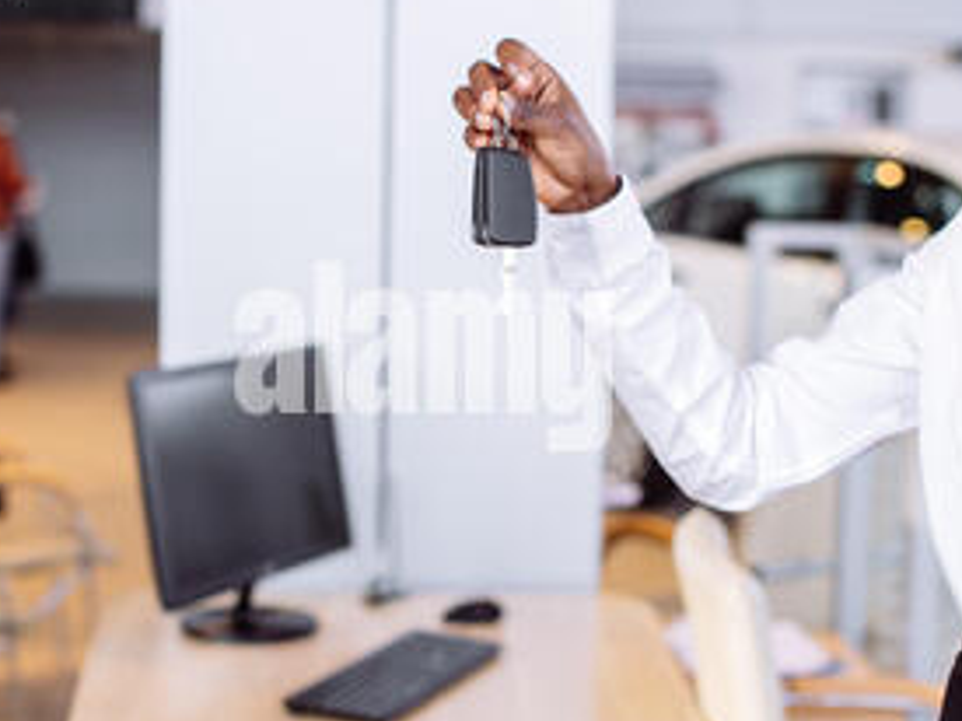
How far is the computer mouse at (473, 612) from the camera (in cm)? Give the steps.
Endpoints: (444, 612), (503, 612)
Physical span ≈ 9.8 cm
Apparent span = 503 − 444 = 59 px
Focal length ≈ 1660 px
Depth = focal length × physical span ÷ apparent span = 1660 × 9.8 ÷ 59 = 275.7 cm
